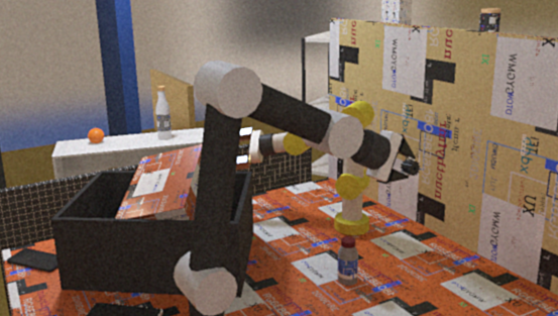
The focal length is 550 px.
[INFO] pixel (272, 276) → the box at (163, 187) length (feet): 1.0
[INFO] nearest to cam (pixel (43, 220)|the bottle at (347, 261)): bottle at (347, 261)
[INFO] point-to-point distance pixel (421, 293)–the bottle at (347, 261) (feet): 0.5
